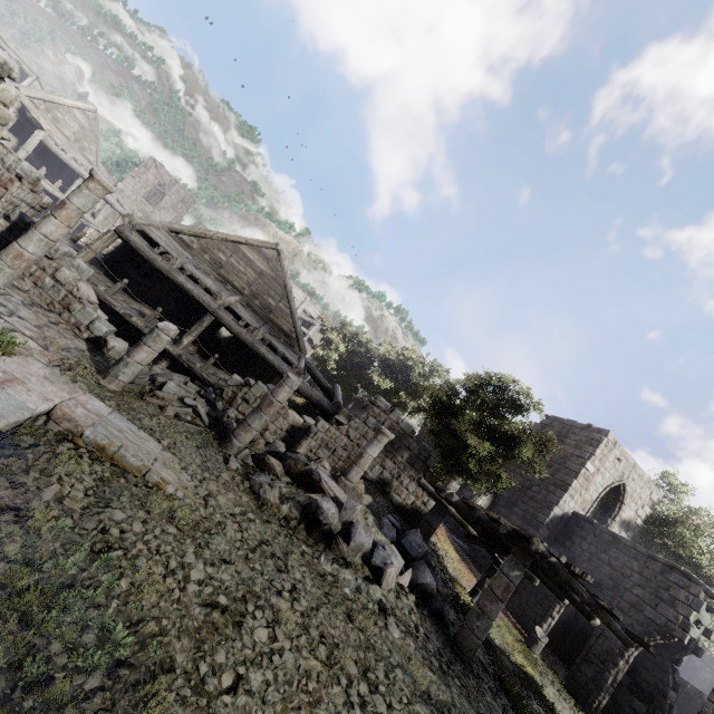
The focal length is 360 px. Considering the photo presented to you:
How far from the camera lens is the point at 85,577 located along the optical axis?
4.35 metres

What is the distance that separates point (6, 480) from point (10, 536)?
3.16 feet

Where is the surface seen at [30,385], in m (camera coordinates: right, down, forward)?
(-5.62, 0.49, 6.15)

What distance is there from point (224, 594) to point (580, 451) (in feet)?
65.8

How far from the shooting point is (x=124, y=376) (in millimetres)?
9172

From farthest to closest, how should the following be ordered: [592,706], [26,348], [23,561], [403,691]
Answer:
1. [592,706]
2. [26,348]
3. [403,691]
4. [23,561]

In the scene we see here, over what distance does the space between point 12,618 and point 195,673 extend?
2042 millimetres

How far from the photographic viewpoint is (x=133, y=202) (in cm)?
4000

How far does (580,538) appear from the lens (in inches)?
693

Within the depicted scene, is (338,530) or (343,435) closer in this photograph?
(338,530)

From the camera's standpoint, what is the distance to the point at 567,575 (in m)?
8.76

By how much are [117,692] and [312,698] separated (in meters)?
2.63

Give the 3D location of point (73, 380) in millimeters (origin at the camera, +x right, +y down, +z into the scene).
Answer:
(-6487, 548, 8156)

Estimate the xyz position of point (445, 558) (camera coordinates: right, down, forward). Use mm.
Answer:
(3760, 8536, 15133)

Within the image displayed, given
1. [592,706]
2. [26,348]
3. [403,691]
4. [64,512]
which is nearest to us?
[64,512]

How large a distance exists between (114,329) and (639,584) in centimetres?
2241

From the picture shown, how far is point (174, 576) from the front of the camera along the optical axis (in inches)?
203

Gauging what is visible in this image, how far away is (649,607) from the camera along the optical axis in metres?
14.0

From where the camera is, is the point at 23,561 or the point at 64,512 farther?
the point at 64,512

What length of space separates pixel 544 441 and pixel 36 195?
1977 cm

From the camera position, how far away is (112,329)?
11.6 meters

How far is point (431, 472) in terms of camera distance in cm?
1499

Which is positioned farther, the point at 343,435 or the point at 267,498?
the point at 343,435
